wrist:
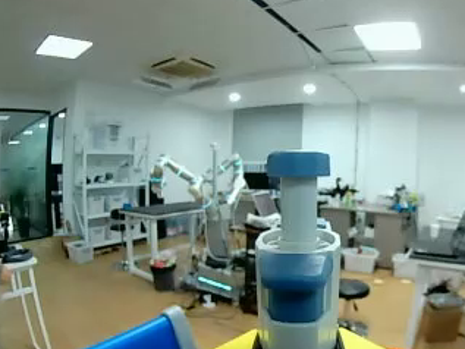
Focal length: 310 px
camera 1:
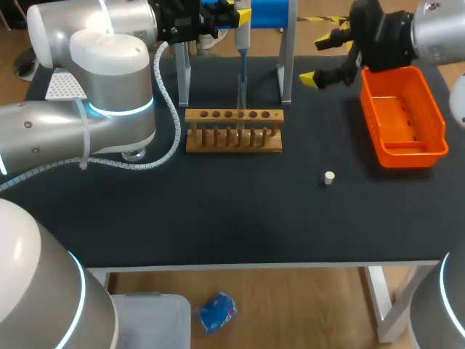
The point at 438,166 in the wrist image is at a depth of 4.20 m.
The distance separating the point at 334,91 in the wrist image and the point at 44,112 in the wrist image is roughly 5.17 m.
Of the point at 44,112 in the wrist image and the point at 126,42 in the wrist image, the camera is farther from the point at 44,112 in the wrist image.
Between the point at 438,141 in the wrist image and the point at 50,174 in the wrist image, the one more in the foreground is the point at 438,141 in the wrist image.
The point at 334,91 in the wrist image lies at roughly 4.68 m from the camera.
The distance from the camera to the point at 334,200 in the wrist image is 4.26 m.
